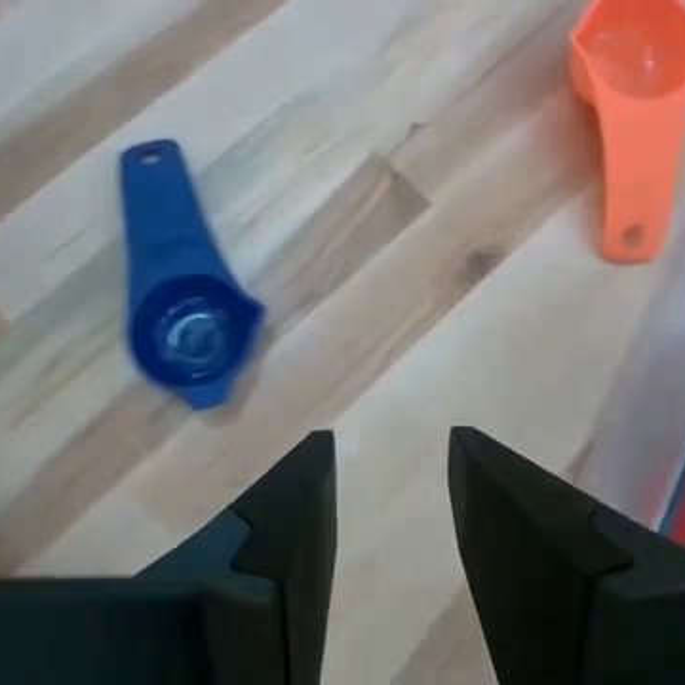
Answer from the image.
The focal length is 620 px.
The displacement from the fingertips to the orange plastic measuring cup at (x=636, y=39) in the end-effector frame is 14 centimetres right, 10 centimetres up and 24 centimetres forward.
